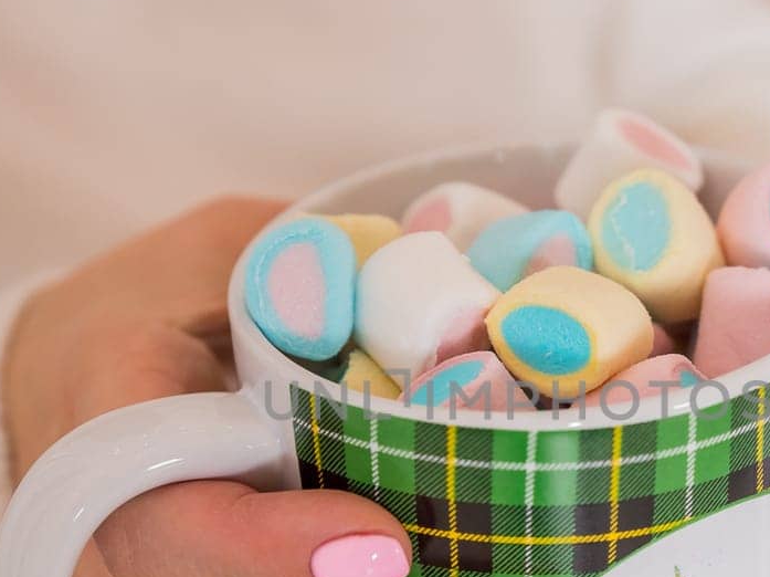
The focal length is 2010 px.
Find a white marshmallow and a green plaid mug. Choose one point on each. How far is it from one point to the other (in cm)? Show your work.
White marshmallow: pixel (420, 305), depth ≈ 28.4 cm
Green plaid mug: pixel (544, 527), depth ≈ 27.2 cm
Gap across the image ≈ 3.5 cm
Depth gap = 28.4 - 27.2 = 1.2 cm
Distance = √(gap across the image² + depth gap²) = √(3.5² + 1.2²) = 3.7 cm
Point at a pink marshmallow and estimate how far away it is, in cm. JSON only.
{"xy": [752, 315], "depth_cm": 28.9}
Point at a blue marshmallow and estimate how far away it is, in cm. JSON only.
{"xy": [303, 287], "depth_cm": 28.7}
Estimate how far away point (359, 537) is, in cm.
27.4
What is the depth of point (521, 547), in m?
0.274
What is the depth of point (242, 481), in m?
0.291
